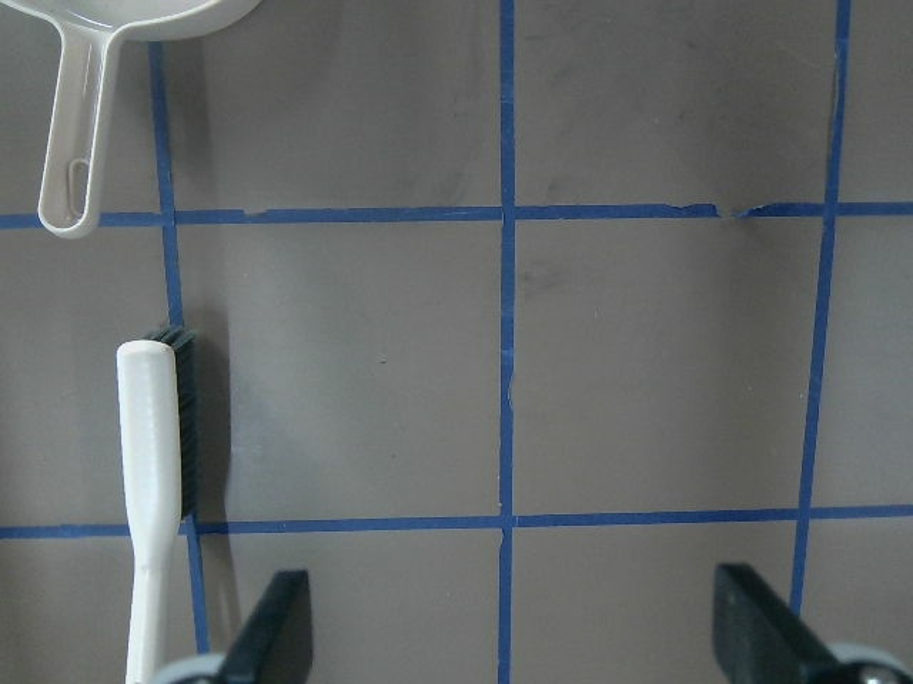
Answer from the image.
Please state whether the white brush handle at [147, 378] is down or up from the dustpan handle at [77, 141] in the image frame.
Down

Is the dustpan handle at [77, 141] left or right of the fingertips from this viewpoint?
Left

Is advancing the gripper 600 mm enough to take its fingertips past the white brush handle at [147, 378]? (yes/no)
Yes

Does the gripper have to shift right to be in line with the white brush handle at [147, 378], which stays put? (yes/no)
No

